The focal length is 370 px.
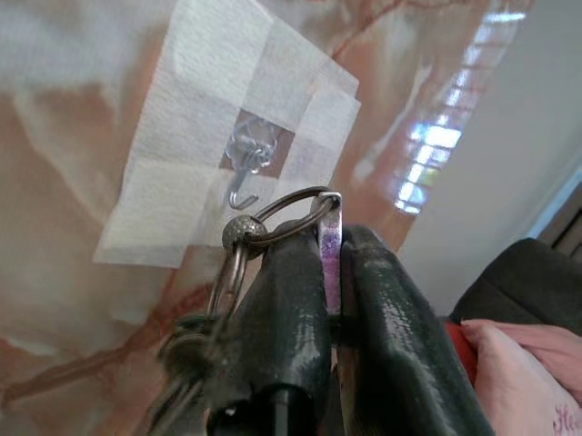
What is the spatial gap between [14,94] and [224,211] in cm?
8.2

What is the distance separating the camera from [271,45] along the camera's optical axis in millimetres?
135

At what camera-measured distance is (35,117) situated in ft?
0.33

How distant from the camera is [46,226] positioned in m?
0.12

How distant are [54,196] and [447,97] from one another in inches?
8.99

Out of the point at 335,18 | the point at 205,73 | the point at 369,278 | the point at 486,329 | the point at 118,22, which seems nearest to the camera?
the point at 369,278

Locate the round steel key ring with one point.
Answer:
(284,213)

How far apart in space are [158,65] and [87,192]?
0.154 feet

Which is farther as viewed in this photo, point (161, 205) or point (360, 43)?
point (360, 43)

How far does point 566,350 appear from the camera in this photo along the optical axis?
0.76 meters

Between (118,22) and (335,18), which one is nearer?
(118,22)

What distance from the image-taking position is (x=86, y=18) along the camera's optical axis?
9.7cm

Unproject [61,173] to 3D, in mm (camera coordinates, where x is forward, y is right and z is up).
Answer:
(111, -70, 12)

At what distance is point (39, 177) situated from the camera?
108 millimetres

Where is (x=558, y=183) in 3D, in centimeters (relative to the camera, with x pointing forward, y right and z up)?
(89.7, 66.9, 7.5)

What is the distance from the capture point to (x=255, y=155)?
155mm

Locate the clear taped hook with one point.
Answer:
(244,173)

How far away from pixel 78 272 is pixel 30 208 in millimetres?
30

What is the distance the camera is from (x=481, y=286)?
0.88 m
